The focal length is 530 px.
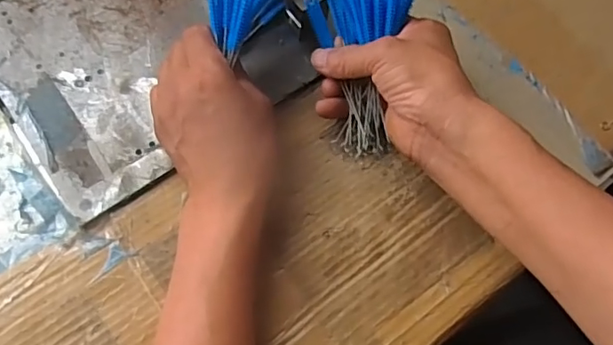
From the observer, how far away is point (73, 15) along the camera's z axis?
0.446 m

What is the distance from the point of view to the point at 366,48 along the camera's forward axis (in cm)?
36.5

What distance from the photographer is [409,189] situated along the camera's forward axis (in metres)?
0.420

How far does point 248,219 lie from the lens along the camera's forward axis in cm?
34.3

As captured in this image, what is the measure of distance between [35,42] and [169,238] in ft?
0.696

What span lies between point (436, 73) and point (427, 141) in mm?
45

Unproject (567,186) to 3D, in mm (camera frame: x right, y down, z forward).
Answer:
(150, 8, 319)

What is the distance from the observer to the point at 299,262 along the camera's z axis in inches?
15.14

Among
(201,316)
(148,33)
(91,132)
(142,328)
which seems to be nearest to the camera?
(201,316)

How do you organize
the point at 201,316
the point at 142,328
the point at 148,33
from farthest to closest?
the point at 148,33
the point at 142,328
the point at 201,316

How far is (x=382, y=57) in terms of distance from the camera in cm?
35.6

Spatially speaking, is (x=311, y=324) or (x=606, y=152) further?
(x=606, y=152)

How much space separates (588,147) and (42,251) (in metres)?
0.433

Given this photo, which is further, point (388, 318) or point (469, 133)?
point (388, 318)

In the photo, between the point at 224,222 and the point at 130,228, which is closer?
the point at 224,222

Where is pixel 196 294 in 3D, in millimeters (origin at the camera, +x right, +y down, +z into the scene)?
(-68, 74, 320)

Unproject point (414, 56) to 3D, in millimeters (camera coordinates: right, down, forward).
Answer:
(70, -76, 350)

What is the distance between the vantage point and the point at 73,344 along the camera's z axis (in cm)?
35.1

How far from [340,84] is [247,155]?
0.105 metres

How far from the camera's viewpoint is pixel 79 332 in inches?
13.94

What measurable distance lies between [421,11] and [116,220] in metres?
0.324

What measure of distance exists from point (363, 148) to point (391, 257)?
86 mm

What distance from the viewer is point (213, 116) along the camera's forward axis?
1.132ft
